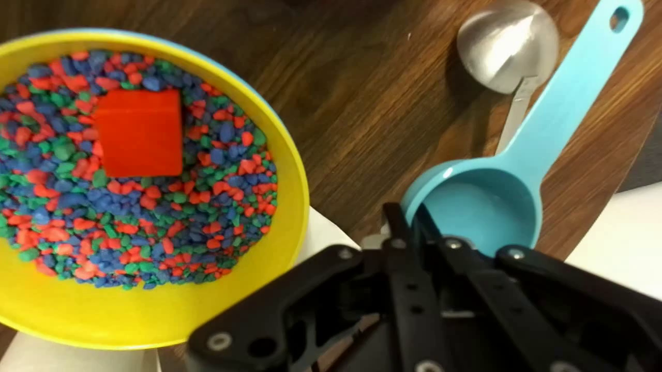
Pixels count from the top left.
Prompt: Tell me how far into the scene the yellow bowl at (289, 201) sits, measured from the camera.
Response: 8.7 inches.

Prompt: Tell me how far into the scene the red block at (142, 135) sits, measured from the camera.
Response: 5.9 inches.

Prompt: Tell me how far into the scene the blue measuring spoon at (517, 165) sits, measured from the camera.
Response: 6.3 inches.

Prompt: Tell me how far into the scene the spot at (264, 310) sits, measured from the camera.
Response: 3.7 inches.

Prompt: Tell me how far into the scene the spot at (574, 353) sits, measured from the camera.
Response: 2.9 inches.

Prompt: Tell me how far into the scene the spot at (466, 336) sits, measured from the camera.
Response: 3.5 inches.

